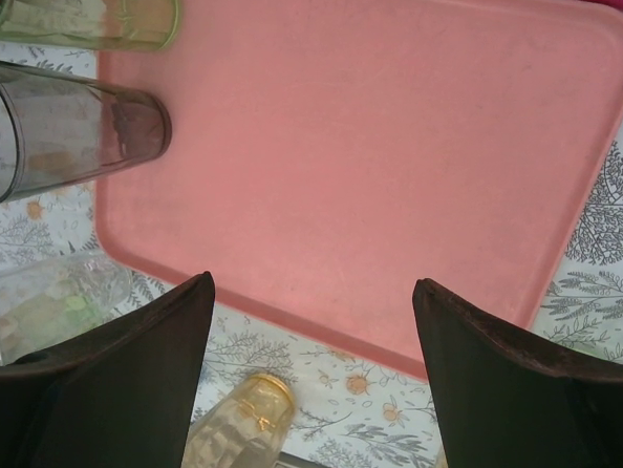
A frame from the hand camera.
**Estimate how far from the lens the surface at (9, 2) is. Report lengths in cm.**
~20.0 cm.

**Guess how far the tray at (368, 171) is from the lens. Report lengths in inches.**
~11.8 in.

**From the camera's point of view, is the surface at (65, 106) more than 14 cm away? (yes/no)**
Yes.

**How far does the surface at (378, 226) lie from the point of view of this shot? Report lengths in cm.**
~30.8 cm.

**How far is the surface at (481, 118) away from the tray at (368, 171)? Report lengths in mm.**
~83 mm.

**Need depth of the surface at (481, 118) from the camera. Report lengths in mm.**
~265 mm.

